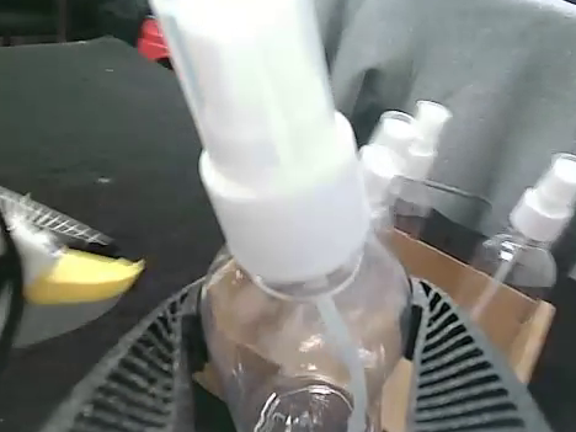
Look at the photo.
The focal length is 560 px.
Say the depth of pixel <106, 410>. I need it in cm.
9.3 cm
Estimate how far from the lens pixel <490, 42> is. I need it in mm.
571 mm
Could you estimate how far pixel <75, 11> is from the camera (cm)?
138.3 cm
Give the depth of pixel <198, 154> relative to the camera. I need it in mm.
494 mm
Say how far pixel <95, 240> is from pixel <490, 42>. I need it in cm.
48.1 cm
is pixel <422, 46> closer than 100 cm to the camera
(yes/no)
yes
